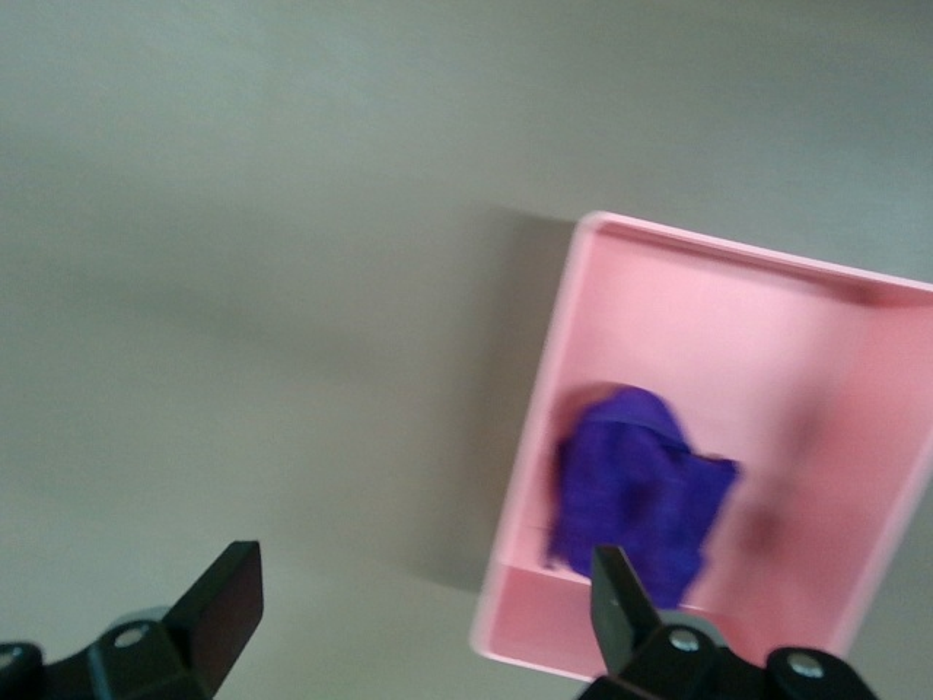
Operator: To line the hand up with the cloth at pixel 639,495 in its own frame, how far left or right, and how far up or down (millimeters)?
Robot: 143 mm right, 80 mm down
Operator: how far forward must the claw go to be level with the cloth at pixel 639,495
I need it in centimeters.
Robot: approximately 25.8 cm
